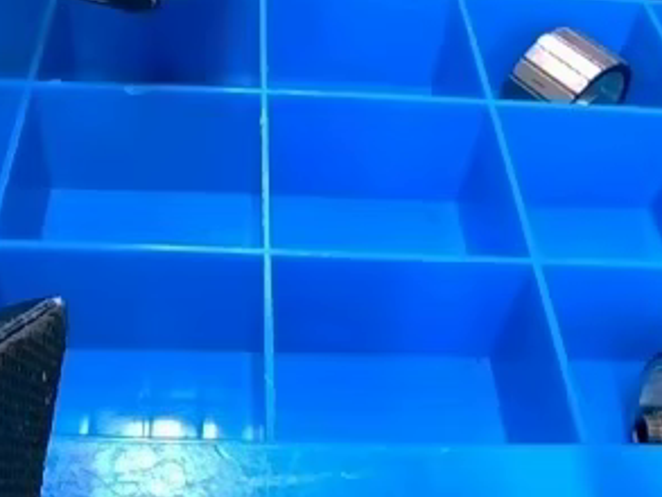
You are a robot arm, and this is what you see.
From where the picture was taken, the surface at (238,267) is about 0.176 m away.
From where the picture was taken, the surface at (177,398) is about 0.186 m away.
From where the picture was taken, the surface at (561,170) is about 0.228 m away.
From where the picture was taken, the surface at (428,21) is about 0.248 m away.
From where the picture was taken, the surface at (242,19) is about 0.239 m away.
From where the picture was taken, the surface at (342,369) is about 0.195 m away.
Along the camera's viewing axis, the surface at (215,62) is 0.245 m out.
The direct distance between the surface at (342,369) and the surface at (428,21) works out to 0.107 m.
